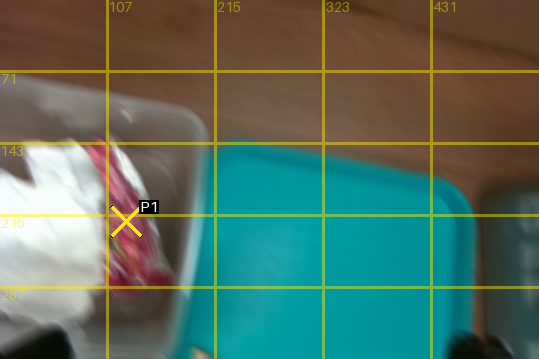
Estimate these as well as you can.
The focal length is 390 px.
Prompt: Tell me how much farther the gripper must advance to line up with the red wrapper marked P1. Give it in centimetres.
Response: 23.8

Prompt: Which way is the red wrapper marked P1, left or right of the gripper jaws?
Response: left

